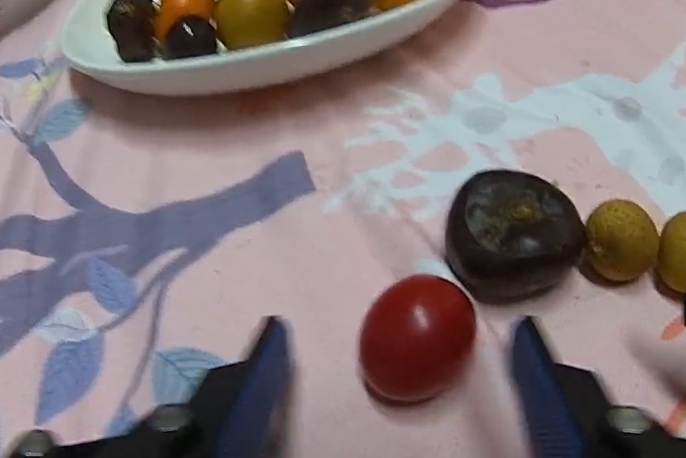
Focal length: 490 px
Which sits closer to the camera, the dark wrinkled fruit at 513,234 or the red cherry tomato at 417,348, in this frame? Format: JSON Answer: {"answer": "red cherry tomato"}
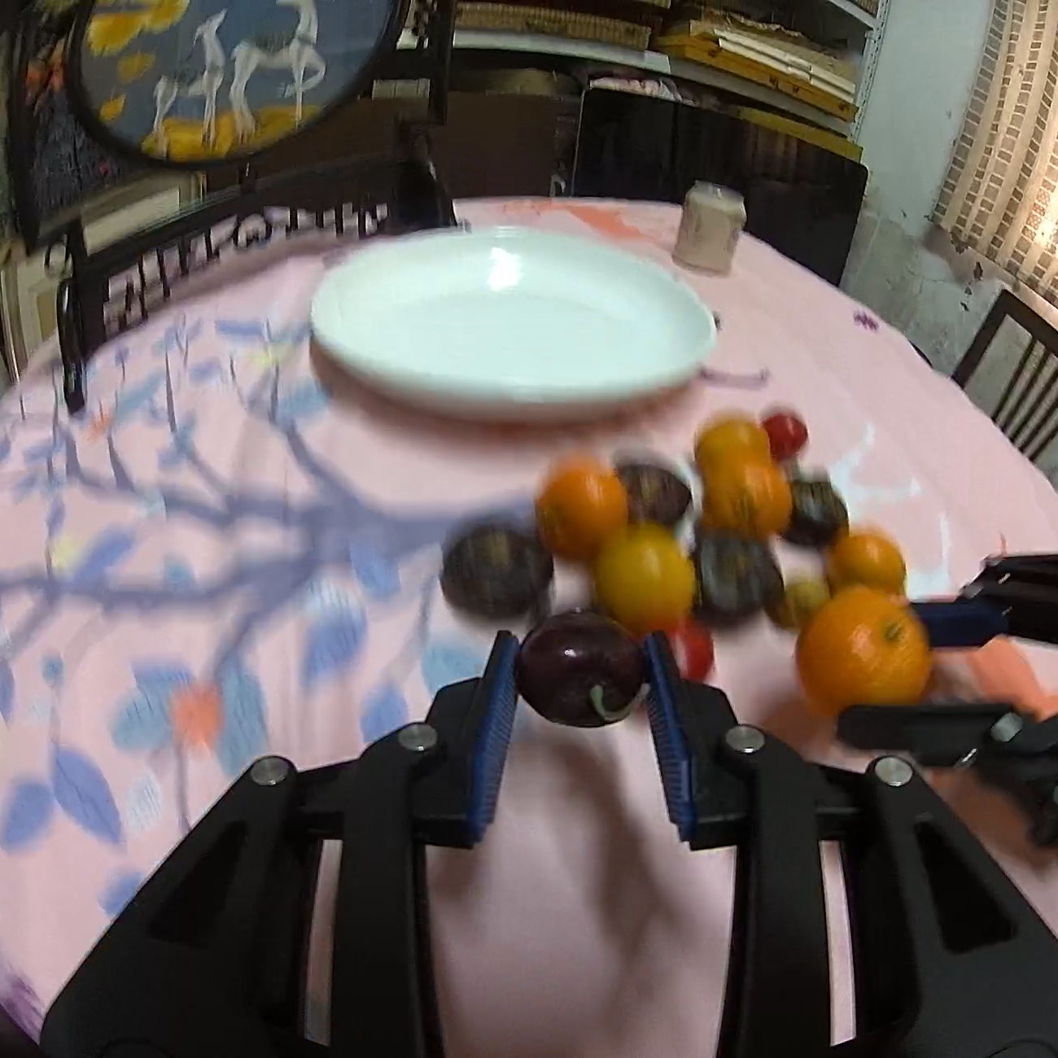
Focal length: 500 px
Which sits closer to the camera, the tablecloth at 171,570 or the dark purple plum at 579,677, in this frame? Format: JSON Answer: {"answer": "dark purple plum"}
